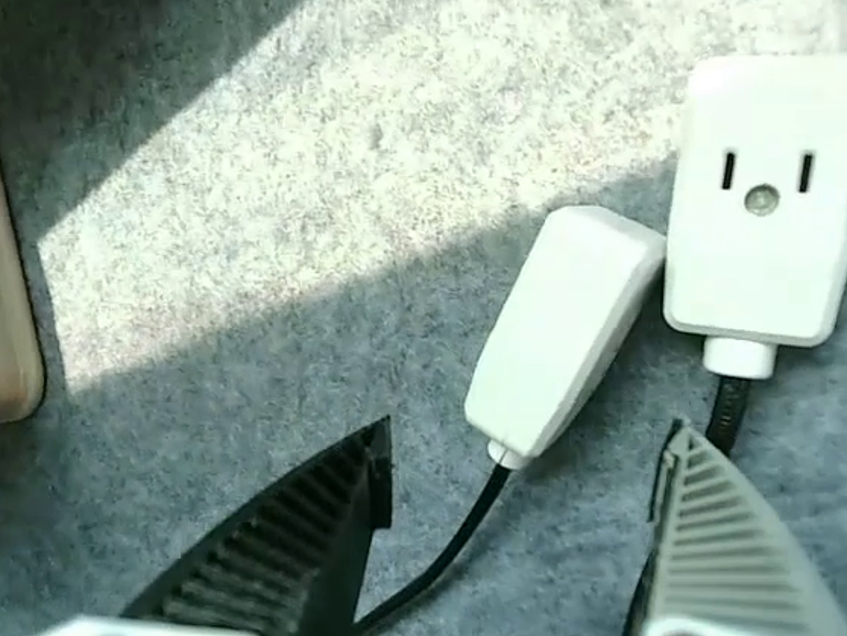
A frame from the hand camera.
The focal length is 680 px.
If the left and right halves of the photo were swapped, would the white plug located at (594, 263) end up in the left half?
yes
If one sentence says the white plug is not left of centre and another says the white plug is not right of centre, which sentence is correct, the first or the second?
the first
